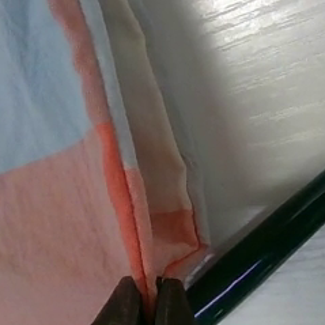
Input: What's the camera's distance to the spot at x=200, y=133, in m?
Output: Roughly 0.163 m.
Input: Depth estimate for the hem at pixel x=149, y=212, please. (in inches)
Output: 6.5 in or so.
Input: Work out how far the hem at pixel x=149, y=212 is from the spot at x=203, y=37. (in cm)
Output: 5.4 cm or so.
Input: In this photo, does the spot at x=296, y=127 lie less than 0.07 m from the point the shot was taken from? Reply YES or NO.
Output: NO
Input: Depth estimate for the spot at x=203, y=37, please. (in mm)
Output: Looks like 152 mm.
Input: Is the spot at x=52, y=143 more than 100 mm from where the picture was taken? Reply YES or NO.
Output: YES
